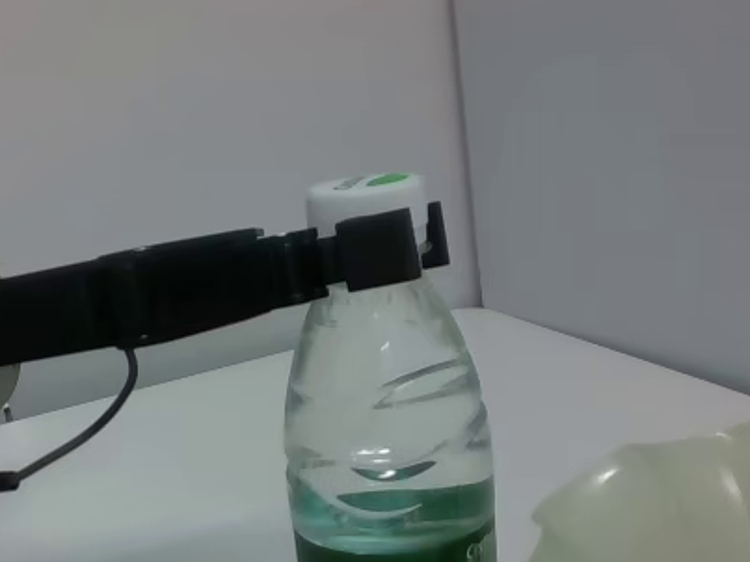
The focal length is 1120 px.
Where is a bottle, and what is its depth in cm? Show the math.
Position in the image: (386, 419)
Opposite edges: (288, 494), (492, 477)
Apparent span = √((492 - 288)² + (494 - 477)²) = 205 px
True span ≈ 5.7 cm
Distance from the camera = focal length · true span / apparent span = 1120 · 5.7 / 205 = 31.1 cm
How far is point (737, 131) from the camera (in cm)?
56.7
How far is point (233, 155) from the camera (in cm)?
78.1
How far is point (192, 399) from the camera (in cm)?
73.6
